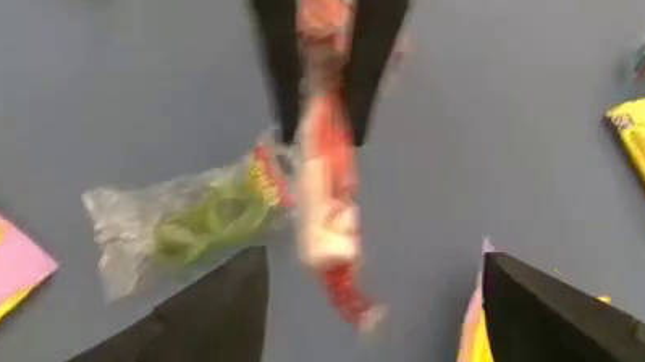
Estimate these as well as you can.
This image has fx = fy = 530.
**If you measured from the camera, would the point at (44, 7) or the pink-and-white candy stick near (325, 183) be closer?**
The pink-and-white candy stick near (325, 183).

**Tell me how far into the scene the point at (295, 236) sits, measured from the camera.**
Approx. 0.194 meters.

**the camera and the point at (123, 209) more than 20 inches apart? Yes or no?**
No.

